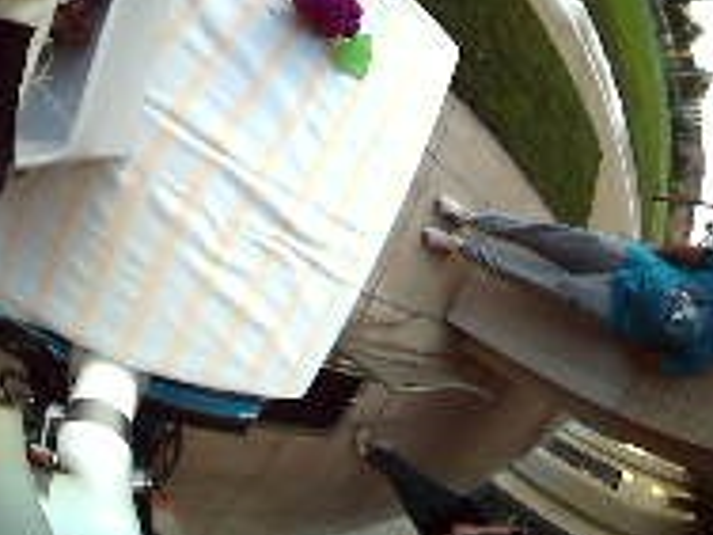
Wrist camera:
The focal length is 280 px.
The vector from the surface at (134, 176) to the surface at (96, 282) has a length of 147 mm.
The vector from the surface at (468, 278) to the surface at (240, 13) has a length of 1871 mm.
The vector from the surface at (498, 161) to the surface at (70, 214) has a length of 2095 mm.
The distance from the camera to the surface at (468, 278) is 1849 mm.
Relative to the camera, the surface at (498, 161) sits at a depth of 1744 mm.
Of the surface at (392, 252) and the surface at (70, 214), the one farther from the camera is the surface at (392, 252).
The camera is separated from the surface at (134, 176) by 257 mm.
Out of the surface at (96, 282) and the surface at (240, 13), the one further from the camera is the surface at (96, 282).
